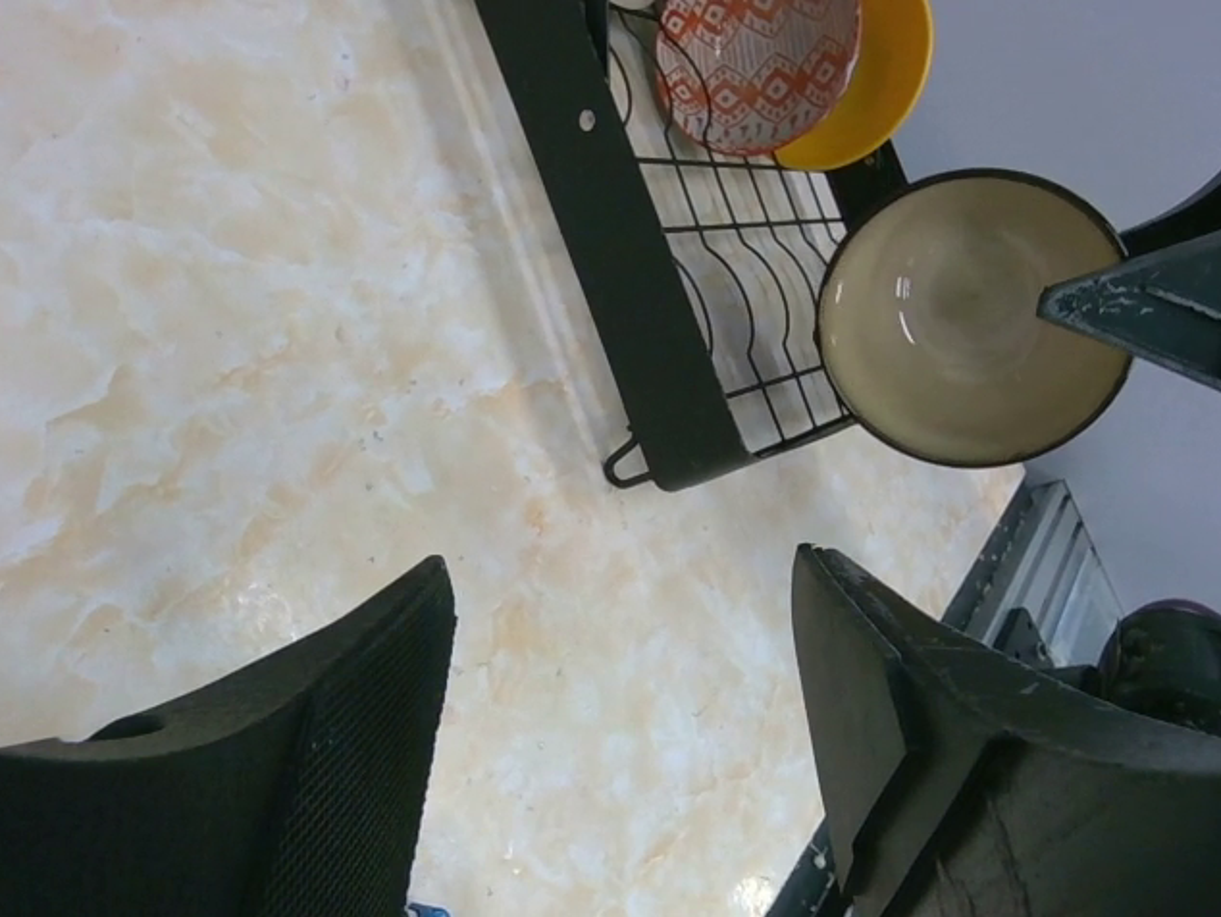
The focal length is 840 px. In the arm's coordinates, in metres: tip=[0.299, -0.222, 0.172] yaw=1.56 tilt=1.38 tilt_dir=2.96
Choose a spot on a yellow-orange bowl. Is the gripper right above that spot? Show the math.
Yellow-orange bowl: pixel (873, 110)
Going straight down, the gripper lands at: (293, 689)
Offset right in the picture ≈ 0.239 m
Offset up in the picture ≈ 0.347 m
Picture right, in the arm's axes = (cos(yaw), sin(yaw)) = (cos(1.56), sin(1.56)) = (0.011, 1.000)
Picture up, in the arm's axes = (-sin(yaw), cos(yaw)) = (-1.000, 0.011)
Move = offset right × picture right + offset up × picture up = 0.239 × (0.011, 1.000) + 0.347 × (-1.000, 0.011) = (-0.344, 0.243) m
Goal = tip + move = (0.299, -0.222) + (-0.344, 0.243) = (-0.045, 0.021) m
Length of the move = √((-0.344)² + 0.243²) = 0.421 m
Lined up (within 0.02 m)? 0.421 ≥ 0.02, so no
